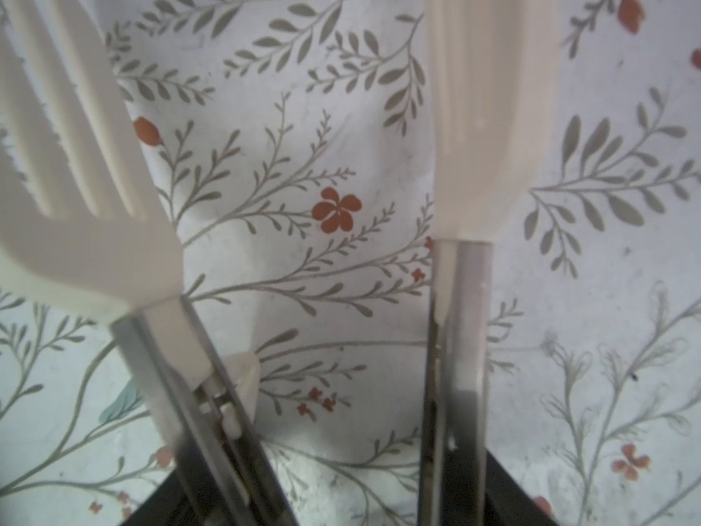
Prompt: Say whether the spot at pixel (x=318, y=207) is located less than 2 inches from the camera that shot this.
(A) Yes
(B) No
Response: (B) No

Prompt: How far is the spot at pixel (x=372, y=434) to the spot at pixel (x=85, y=364)?
(A) 4 inches
(B) 2 inches
Response: (A) 4 inches

Prompt: distance the spot at pixel (x=324, y=499) and the spot at pixel (x=228, y=53)
(A) 11 inches
(B) 6 inches
Response: (B) 6 inches

Prompt: Depth to the spot at pixel (x=85, y=364), please.
(A) 3 inches
(B) 8 inches
(C) 5 inches
(D) 4 inches
Response: (D) 4 inches

Prompt: Depth reading at the spot at pixel (x=372, y=434)?
(A) 7 inches
(B) 2 inches
(C) 4 inches
Response: (C) 4 inches

Prompt: For this image, determine the depth of the spot at pixel (x=323, y=482).
(A) 4 inches
(B) 9 inches
(C) 3 inches
(D) 6 inches
Response: (A) 4 inches

Prompt: From the viewpoint of this shot, is the spot at pixel (x=228, y=53) under 7 inches away?
(A) No
(B) Yes
Response: (B) Yes

Prompt: Tell me the distance between the camera and the spot at pixel (x=324, y=499).
(A) 9 inches
(B) 6 inches
(C) 3 inches
(D) 4 inches
Response: (D) 4 inches

